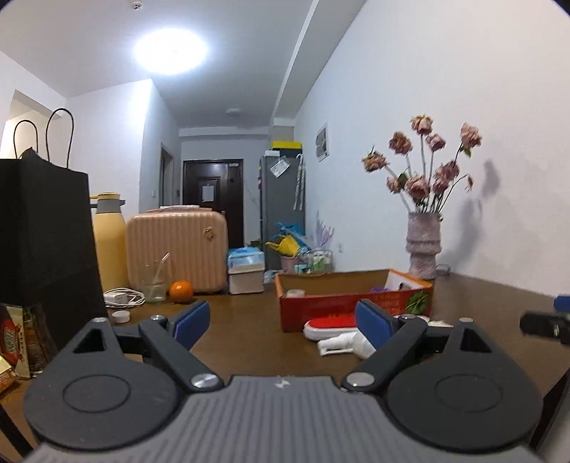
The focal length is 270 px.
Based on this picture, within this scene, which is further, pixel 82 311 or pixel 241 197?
pixel 241 197

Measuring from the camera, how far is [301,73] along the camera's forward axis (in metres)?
2.57

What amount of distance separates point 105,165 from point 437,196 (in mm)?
3180

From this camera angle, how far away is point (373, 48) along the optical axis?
1381 mm

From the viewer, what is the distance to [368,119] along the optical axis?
1629mm

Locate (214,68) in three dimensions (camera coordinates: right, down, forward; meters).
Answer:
(-0.825, -1.981, 2.588)

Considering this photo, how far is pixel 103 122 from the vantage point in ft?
8.06

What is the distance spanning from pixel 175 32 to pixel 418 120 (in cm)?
237.2

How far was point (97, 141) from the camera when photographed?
2.46m

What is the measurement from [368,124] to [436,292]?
4.427 ft

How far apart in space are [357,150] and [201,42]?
1.89 metres

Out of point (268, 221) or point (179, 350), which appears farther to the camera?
point (268, 221)

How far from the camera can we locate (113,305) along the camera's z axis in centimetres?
55.3

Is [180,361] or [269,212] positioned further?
[269,212]

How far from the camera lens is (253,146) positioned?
16.382 feet

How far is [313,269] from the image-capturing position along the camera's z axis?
234.3cm

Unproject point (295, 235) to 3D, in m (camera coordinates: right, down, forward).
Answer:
(0.124, -0.027, 2.970)
